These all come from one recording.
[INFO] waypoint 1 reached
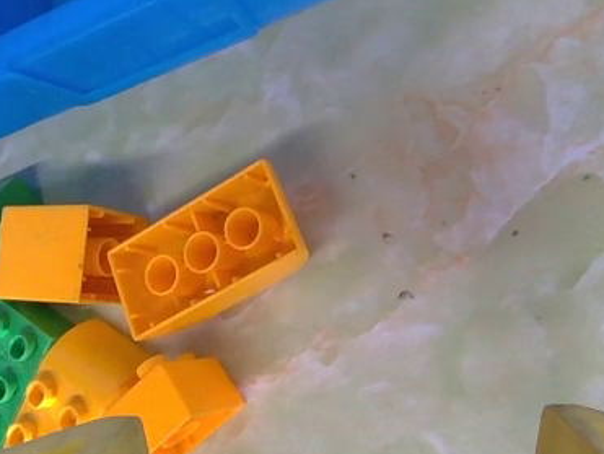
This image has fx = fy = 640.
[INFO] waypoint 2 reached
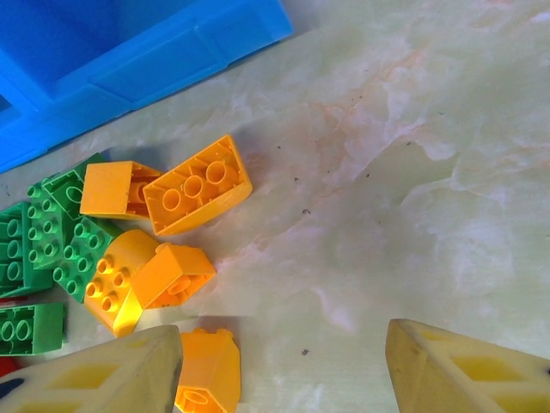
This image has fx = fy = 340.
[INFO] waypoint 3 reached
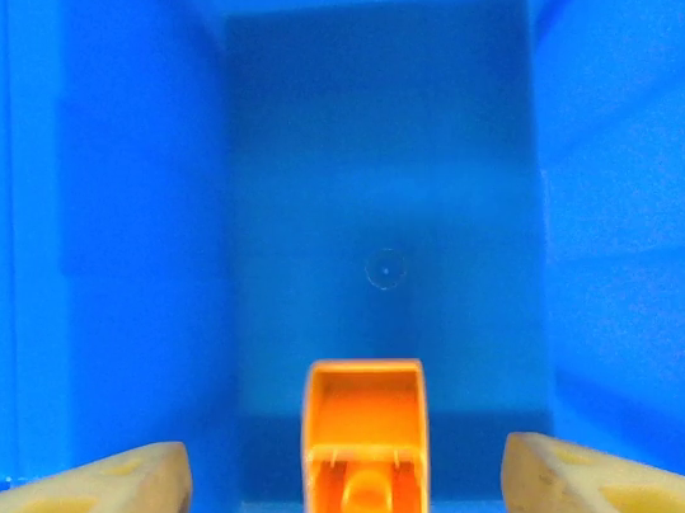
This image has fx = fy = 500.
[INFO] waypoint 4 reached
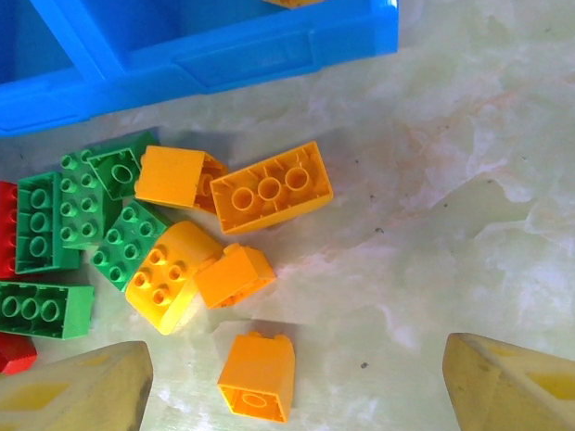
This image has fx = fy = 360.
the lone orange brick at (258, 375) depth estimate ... 0.18 m.
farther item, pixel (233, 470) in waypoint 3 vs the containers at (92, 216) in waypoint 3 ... Pixel (233, 470) in waypoint 3.
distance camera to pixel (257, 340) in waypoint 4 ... 0.19 m.
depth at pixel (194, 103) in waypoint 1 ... 0.23 m.
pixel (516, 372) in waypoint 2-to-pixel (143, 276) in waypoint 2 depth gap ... 0.11 m.
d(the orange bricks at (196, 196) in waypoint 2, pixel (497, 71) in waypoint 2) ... 0.16 m.
